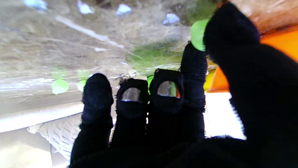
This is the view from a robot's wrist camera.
<question>Which lies at a shorter distance from the camera: the spot at (x=102, y=63) or the spot at (x=94, y=9)?</question>
<answer>the spot at (x=94, y=9)</answer>
<question>What margin of depth does the spot at (x=226, y=125) have over the spot at (x=167, y=26)?</question>
<answer>0.666 m</answer>
<question>the camera and the spot at (x=273, y=14) more than 0.046 m apart?</question>
<answer>yep</answer>
<question>The spot at (x=145, y=52) closer than 0.25 m to the lens?</question>
<answer>yep</answer>
<question>how far is the spot at (x=94, y=9) from the spot at (x=145, y=52) in real life</question>
<answer>0.067 m</answer>
